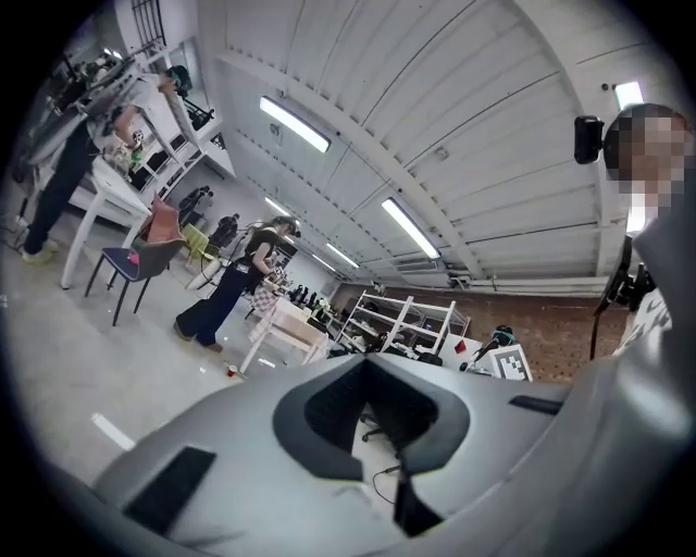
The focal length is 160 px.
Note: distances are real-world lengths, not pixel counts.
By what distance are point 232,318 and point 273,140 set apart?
10.319 feet

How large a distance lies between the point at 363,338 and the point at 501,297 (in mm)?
3085

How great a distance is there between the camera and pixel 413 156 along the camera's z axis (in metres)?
1.598

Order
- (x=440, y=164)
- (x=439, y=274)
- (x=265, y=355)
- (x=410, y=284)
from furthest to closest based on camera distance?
(x=410, y=284) > (x=439, y=274) > (x=265, y=355) > (x=440, y=164)

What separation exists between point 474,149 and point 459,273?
6.969 feet

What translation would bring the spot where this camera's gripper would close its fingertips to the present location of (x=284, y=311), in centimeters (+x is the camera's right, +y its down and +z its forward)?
(-68.4, 30.5, 126.7)

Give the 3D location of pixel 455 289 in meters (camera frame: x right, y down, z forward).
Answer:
(1.926, 0.364, 3.032)

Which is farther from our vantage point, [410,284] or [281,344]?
[410,284]

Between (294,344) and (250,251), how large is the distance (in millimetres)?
953

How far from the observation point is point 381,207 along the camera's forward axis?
2.697 meters

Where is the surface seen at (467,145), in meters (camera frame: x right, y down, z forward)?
(1.032, -1.221, 1.168)

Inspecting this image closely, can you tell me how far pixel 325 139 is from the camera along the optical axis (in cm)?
154.9

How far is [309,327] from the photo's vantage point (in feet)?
4.785

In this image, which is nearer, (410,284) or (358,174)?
(358,174)

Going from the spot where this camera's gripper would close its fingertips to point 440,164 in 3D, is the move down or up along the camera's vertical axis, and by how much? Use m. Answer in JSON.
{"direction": "up", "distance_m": 1.242}

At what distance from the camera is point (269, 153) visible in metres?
2.724

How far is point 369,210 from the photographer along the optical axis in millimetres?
2952

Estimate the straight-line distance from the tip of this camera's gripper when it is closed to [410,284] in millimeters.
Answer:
4285

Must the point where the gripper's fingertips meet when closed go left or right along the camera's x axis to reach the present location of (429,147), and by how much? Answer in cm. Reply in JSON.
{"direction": "right", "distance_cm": 72.5}

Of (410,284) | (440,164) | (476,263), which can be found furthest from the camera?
(410,284)

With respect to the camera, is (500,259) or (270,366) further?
(500,259)

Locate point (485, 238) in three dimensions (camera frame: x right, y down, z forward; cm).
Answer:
(182.1, -48.0, 201.1)

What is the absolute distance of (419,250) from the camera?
10.649 ft

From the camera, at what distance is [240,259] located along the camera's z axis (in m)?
1.236

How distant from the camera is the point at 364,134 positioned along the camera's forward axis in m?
1.565

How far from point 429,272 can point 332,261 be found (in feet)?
9.097

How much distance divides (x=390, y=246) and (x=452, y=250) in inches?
59.24
